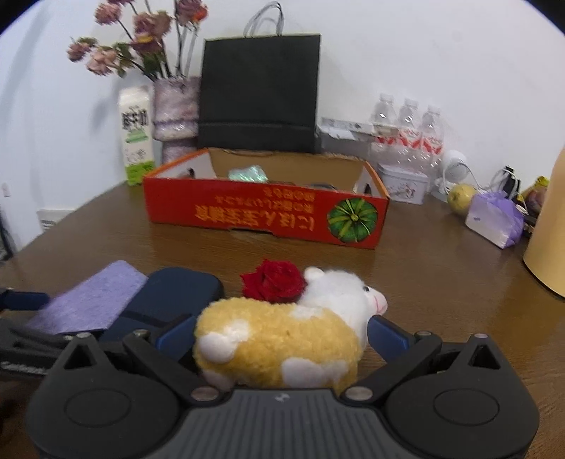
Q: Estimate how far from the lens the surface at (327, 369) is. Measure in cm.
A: Approx. 10.4 cm.
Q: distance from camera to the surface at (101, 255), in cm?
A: Approx. 27.8 cm.
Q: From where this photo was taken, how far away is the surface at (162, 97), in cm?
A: Approx. 45.2 cm.
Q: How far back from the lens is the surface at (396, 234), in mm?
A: Approx. 361 mm.
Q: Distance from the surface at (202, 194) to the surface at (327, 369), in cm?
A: Approx. 27.2 cm.
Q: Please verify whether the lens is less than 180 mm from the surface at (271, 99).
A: No.
